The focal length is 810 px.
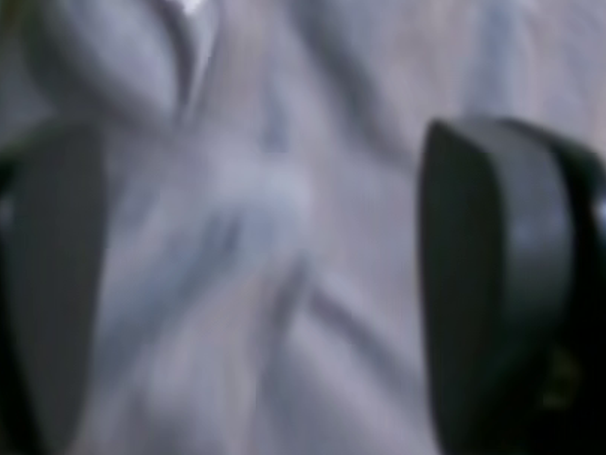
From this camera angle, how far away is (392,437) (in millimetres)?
233

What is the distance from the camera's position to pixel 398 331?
0.23 m

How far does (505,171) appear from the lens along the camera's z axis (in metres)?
0.09

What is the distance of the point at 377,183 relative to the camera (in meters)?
0.24

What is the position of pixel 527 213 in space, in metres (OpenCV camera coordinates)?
(0.024, -0.002, 0.087)

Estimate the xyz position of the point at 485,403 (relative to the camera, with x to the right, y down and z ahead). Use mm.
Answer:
(21, 20, 94)

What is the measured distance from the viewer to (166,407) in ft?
0.65

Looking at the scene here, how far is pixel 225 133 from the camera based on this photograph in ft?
0.69

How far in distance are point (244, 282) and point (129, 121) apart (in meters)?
0.05

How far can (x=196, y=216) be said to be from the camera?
0.671ft

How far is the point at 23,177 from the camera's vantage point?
0.09 meters

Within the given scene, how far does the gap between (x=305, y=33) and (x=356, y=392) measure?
0.10 metres

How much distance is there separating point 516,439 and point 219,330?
0.392 feet

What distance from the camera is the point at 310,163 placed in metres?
0.23

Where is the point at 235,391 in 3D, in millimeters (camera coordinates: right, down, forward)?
(-18, 42, 210)
